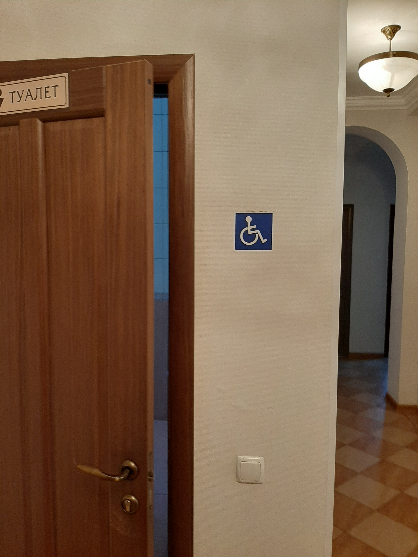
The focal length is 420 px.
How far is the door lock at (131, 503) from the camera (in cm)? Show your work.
Edges: (130, 494), (130, 513)
True size ≈ 4.8 cm
Size in pixels = 513 - 494 = 19 px
Depth = focal length · true size / size in pixels = 420 · 4.8 / 19 = 106.1 cm
